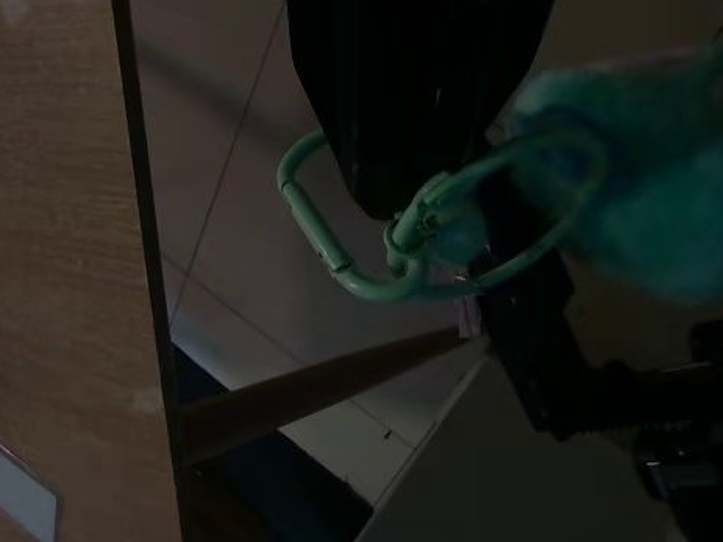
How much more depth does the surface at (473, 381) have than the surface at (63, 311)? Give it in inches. 22.1 inches
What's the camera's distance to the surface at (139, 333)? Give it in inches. 11.5 inches
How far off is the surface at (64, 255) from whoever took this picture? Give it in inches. 11.8 inches
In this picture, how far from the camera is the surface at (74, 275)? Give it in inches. 11.9 inches
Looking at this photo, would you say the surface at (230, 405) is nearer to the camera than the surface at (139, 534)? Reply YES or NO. NO
